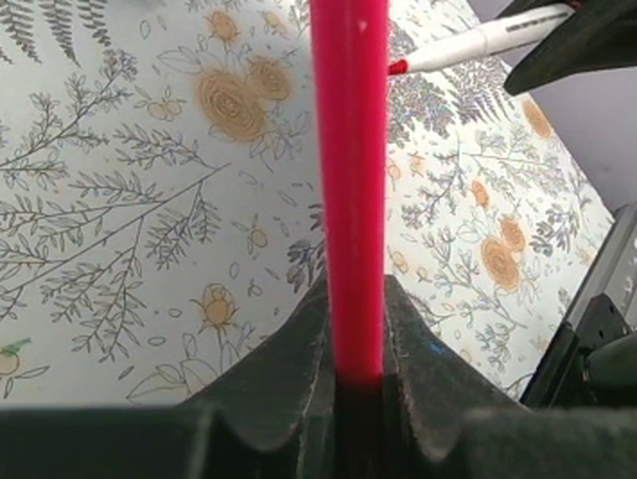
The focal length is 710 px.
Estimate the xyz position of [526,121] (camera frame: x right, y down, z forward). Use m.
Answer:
(0.188, -0.107, 0.618)

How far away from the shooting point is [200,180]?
33.5cm

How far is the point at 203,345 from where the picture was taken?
0.970 ft

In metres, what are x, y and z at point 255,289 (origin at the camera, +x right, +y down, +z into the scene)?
(-0.028, 0.023, 0.327)

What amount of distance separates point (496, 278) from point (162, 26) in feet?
0.865

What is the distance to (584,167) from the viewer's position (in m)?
0.707

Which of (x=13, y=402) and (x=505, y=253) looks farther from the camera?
(x=505, y=253)

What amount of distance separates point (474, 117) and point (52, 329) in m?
0.391

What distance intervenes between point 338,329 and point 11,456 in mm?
57

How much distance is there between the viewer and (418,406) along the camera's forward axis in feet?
0.264

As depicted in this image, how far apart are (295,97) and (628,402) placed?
286 mm

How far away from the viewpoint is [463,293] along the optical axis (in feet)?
1.428

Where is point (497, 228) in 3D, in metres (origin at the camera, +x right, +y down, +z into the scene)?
(0.129, -0.008, 0.498)

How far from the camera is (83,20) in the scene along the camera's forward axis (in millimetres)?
330

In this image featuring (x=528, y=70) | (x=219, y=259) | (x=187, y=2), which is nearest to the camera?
(x=528, y=70)

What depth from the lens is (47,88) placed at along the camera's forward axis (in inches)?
11.83

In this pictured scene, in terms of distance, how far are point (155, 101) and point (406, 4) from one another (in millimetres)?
299

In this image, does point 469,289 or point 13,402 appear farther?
point 469,289

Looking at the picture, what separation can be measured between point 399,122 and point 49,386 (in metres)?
0.299

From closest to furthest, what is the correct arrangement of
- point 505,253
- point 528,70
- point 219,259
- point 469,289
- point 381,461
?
point 381,461 → point 528,70 → point 219,259 → point 469,289 → point 505,253

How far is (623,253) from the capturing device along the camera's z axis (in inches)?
24.64

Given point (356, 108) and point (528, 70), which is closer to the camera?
point (356, 108)

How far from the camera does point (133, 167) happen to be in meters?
0.312
